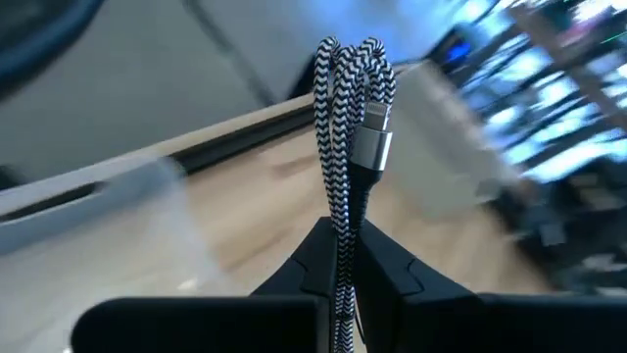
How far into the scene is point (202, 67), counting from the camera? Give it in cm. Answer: It's roughly 128.4 centimetres from the lens.
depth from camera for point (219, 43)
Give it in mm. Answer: 1411 millimetres.
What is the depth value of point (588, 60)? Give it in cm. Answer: Estimated at 157.0 centimetres.
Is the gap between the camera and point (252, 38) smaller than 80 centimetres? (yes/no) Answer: no
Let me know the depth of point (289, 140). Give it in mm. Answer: 391 millimetres.
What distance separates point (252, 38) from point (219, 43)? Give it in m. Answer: It comes to 0.185 metres.
